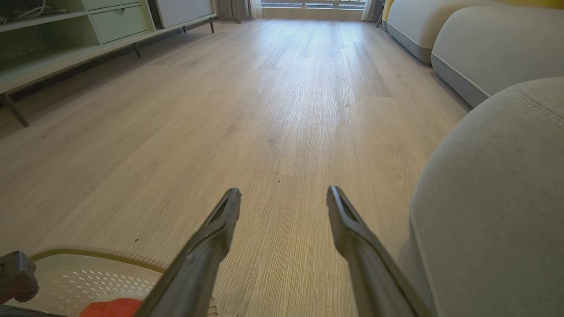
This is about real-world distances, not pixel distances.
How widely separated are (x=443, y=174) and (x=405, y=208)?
268mm

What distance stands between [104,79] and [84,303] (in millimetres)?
1421

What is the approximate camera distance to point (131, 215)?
521 millimetres

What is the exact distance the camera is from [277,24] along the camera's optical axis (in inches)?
107.69

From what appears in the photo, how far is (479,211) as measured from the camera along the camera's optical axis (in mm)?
216

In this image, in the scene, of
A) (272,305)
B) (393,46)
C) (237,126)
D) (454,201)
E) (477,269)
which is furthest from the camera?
(393,46)

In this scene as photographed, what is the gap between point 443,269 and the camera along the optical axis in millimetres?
256

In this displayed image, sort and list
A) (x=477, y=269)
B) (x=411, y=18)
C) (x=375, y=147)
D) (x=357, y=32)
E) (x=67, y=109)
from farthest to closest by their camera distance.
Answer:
(x=357, y=32)
(x=411, y=18)
(x=67, y=109)
(x=375, y=147)
(x=477, y=269)

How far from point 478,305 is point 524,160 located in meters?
0.141

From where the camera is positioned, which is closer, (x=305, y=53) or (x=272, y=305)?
(x=272, y=305)

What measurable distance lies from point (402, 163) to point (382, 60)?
3.724ft

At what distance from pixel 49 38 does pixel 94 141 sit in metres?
0.936

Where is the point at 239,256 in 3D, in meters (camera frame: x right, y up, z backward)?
(-0.085, -0.195, -0.438)

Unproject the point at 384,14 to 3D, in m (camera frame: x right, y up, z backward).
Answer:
(1.132, 1.602, -2.370)

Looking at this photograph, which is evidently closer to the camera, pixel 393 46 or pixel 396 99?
pixel 396 99

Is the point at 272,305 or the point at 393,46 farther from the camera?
the point at 393,46

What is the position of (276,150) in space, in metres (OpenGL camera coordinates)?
(-0.014, 0.026, -0.710)

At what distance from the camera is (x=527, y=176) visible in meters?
0.176

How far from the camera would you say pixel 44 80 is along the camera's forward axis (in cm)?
119.0

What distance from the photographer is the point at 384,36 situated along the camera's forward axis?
6.950ft

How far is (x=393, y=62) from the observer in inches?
57.84

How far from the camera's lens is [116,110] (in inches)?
37.52

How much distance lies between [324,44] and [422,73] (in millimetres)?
916
